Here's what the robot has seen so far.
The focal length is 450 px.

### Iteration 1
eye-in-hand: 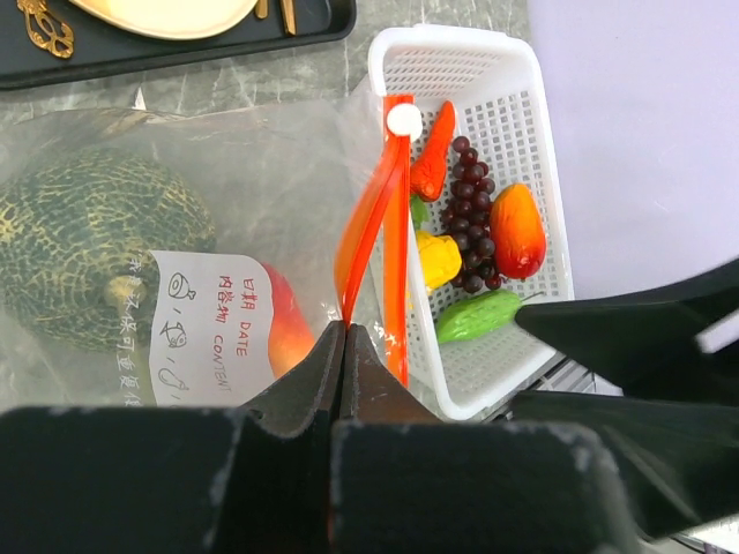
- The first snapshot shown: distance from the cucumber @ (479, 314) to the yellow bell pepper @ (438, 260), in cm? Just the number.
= 10
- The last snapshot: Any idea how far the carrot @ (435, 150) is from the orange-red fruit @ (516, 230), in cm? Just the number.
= 12

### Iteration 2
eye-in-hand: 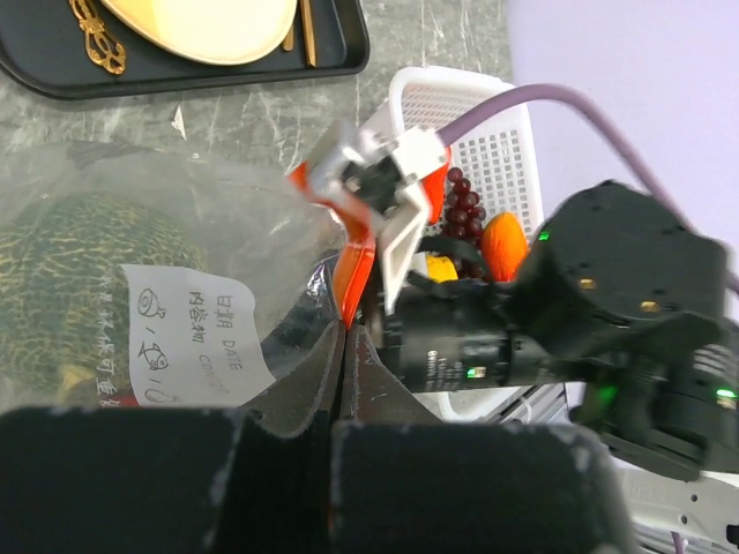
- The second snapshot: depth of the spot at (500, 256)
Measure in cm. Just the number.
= 54

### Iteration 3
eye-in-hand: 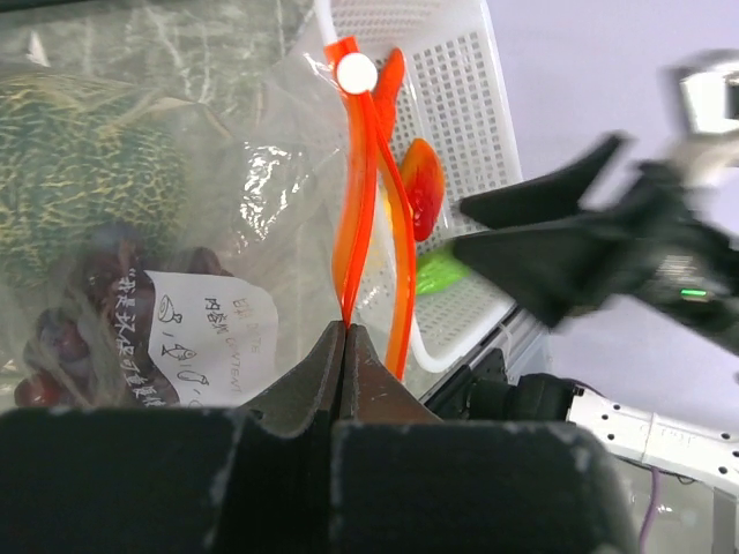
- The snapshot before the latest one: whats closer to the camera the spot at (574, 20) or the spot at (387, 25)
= spot at (387, 25)
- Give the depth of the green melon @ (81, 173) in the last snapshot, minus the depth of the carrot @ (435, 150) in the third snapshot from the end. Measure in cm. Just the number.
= -20
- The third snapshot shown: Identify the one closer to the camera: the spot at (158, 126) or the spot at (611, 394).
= spot at (158, 126)
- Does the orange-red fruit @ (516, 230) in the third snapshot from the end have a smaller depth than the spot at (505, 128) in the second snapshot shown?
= yes
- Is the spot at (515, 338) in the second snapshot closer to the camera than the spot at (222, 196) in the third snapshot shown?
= yes
